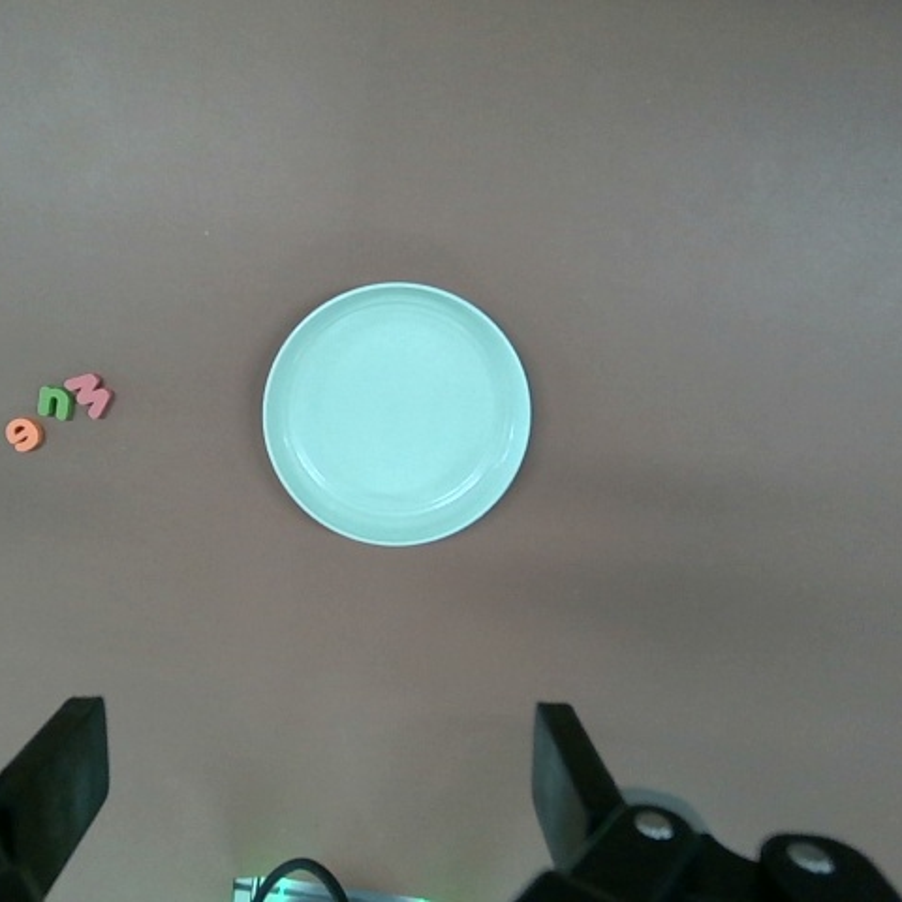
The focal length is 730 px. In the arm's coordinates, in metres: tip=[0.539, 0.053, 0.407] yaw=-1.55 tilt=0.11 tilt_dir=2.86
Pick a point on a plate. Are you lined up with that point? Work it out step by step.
Plate: at (397, 389)
Spot straight below the gripper: (372, 416)
Error right in the picture ≈ 0.019 m
Error up in the picture ≈ 0.022 m
Picture right, in the arm's axes = (cos(yaw), sin(yaw)) = (cos(-1.55), sin(-1.55)) = (0.021, -1.000)
Picture up, in the arm's axes = (-sin(yaw), cos(yaw)) = (1.000, 0.021)
Move = error right × picture right + error up × picture up = 0.019 × (0.021, -1.000) + 0.022 × (1.000, 0.021) = (0.022, -0.019) m
New position = tip + move = (0.539, 0.053) + (0.022, -0.019) = (0.561, 0.034) m
Distance to move = √(0.022² + (-0.019)²) = 0.029 m
Lined up (within 0.02 m)? 0.029 ≥ 0.02, so no
